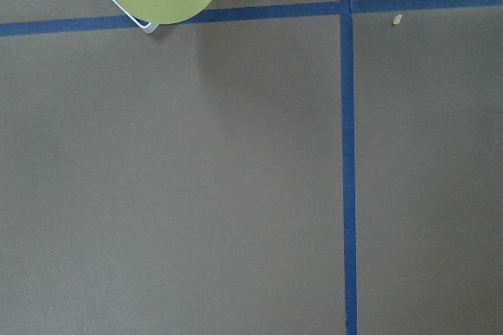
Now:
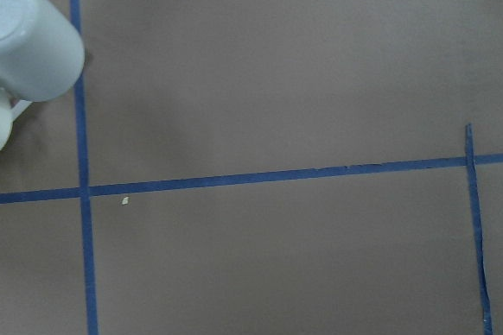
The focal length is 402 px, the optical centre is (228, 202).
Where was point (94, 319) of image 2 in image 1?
[350, 166]
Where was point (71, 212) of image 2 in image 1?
[328, 33]
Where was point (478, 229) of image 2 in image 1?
out of view
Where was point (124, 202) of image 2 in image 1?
[396, 22]
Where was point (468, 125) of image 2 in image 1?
out of view
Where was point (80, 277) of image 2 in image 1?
[336, 115]
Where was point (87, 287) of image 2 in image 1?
[344, 127]
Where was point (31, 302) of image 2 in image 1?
[277, 143]
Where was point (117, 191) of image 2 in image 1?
[387, 7]
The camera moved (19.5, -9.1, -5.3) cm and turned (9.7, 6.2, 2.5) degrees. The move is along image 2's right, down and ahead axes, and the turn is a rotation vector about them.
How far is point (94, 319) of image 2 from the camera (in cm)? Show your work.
In image 1: (350, 166)
Lens distortion: small
Corrected for the turn = (350, 166) rotated by (-9.7, -6.2, -2.5) degrees = (303, 230)
Disparity in x = 303 − 94 = 209 px
Pixels from centre = 303 − 228 = 75 px
Depth = (focal length × move right − pixels from centre × move ahead) ÷ disparity = (402 × 19.5 − 75 × (-5.3)) ÷ 209 = (7839 − (-397.5)) ÷ 209 = 8236.5 ÷ 209 = 39.4 cm
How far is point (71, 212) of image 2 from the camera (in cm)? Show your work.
In image 1: (328, 33)
Lens distortion: small
Corrected for the turn = (328, 33) rotated by (-9.7, -6.2, -2.5) degrees = (273, 108)
Disparity in x = 273 − 71 = 202 px
Pixels from centre = 273 − 228 = 45 px
Depth = (focal length × move right − pixels from centre × move ahead) ÷ disparity = (402 × 19.5 − 45 × (-5.3)) ÷ 202 = (7839 − (-238.5)) ÷ 202 = 8077.5 ÷ 202 = 40.0 cm
